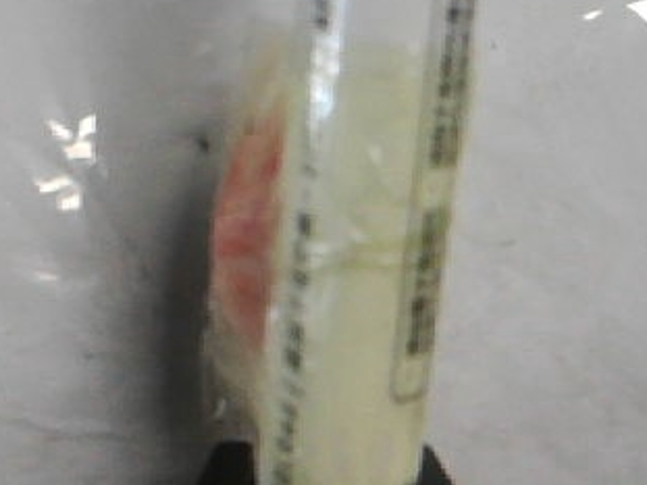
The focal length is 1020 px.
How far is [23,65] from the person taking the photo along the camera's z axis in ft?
0.365

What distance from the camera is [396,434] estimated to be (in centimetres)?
9.2

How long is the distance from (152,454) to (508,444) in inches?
2.32

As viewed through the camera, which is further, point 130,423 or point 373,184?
point 130,423

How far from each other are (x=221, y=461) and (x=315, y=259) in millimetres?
29

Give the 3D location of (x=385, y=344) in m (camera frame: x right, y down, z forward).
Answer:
(0.005, 0.009, 0.089)

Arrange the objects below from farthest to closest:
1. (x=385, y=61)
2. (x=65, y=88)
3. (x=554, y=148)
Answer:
(x=554, y=148), (x=65, y=88), (x=385, y=61)

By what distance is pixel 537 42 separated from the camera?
14.4 centimetres

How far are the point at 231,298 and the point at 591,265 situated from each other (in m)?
0.071

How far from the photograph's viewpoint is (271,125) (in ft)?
0.363

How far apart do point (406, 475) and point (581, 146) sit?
0.248 feet

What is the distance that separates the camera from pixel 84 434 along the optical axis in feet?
0.397

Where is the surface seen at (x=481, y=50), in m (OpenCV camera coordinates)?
(0.021, -0.026, 0.139)

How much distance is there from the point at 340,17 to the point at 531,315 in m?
0.084

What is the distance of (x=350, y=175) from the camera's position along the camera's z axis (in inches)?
3.39

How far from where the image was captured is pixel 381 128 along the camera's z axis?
85mm

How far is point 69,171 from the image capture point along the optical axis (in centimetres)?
11.4

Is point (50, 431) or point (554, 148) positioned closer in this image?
point (50, 431)

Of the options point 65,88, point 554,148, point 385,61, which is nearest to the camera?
point 385,61

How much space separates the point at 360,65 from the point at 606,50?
7.9 cm

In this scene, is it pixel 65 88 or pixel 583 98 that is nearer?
pixel 65 88

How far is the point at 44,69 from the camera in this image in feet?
0.368

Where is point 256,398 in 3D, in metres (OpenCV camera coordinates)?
(-0.007, 0.017, 0.111)
